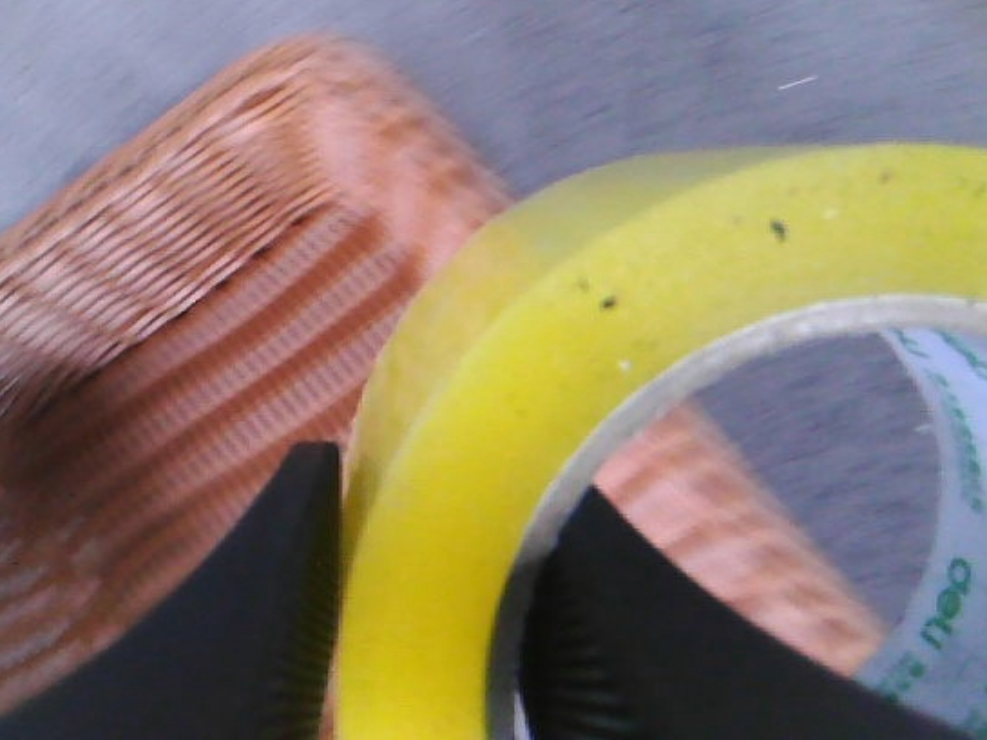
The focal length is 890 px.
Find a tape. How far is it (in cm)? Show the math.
Pixel: (649, 274)
Edge pixels: (346, 595), (937, 147)
Size in pixels = sqrt((937 - 346)^2 + (595 - 147)^2) = 742 px
Actual size: about 6.8 cm
Depth = focal length * actual size / size in pixels = 890 * 6.8 / 742 = 8.2 cm
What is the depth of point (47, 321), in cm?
32.5
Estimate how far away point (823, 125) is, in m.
0.335
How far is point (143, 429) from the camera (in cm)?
34.0
